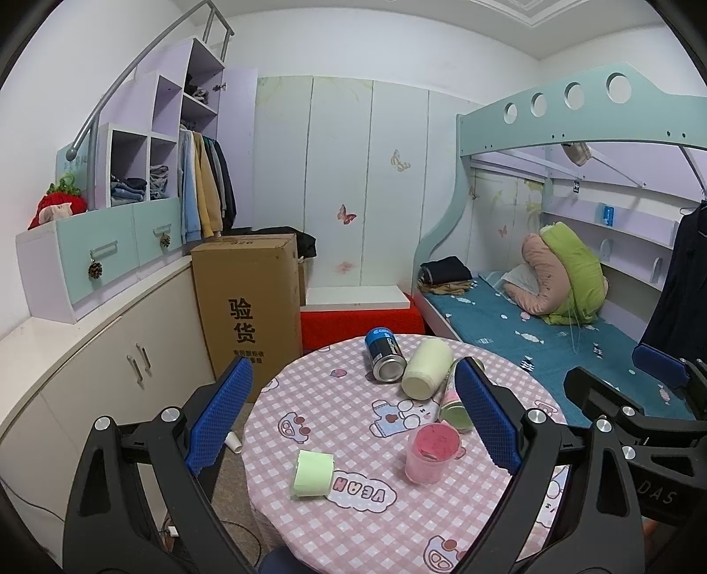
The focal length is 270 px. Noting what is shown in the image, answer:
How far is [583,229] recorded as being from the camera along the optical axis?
1372 millimetres

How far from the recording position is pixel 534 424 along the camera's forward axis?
0.063 m

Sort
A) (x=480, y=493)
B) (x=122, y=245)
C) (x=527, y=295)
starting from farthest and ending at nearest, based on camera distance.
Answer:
(x=527, y=295)
(x=122, y=245)
(x=480, y=493)

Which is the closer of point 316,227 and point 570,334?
point 570,334

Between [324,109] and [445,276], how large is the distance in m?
1.337

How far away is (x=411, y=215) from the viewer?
1.785 meters

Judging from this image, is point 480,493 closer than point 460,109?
Yes

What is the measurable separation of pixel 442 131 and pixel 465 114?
25.3 centimetres

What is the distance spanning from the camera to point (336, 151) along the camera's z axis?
1592 millimetres

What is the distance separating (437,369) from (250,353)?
99.8 centimetres

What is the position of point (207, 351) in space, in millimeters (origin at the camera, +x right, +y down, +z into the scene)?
(-723, 336, 1179)

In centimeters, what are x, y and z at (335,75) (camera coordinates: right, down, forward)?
(-12.3, -138.5, 140.7)

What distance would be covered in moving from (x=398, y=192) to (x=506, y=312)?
3.390ft

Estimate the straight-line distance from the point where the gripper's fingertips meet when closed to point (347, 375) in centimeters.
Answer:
41.0

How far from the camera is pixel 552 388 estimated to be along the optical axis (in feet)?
2.557

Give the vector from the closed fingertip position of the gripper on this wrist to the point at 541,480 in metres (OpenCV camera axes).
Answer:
(0.048, 0.015, -0.088)

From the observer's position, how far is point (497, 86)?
4.898ft

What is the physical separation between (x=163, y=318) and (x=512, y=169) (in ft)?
7.673

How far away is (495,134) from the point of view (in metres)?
1.183

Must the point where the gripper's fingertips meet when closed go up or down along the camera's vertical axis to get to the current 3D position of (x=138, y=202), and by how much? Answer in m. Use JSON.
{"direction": "up", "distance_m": 0.346}

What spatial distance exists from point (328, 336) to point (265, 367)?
17.80 inches

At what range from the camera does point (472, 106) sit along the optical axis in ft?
5.065

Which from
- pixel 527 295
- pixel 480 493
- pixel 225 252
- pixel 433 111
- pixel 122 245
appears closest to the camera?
pixel 480 493

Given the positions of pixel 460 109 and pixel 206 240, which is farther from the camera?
pixel 460 109

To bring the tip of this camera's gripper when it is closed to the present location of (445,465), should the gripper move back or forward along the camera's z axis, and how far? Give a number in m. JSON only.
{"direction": "forward", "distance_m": 0.128}

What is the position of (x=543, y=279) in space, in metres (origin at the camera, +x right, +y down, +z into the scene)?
(1.129, -0.025, 1.332)

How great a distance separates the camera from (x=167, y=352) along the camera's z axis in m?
0.823
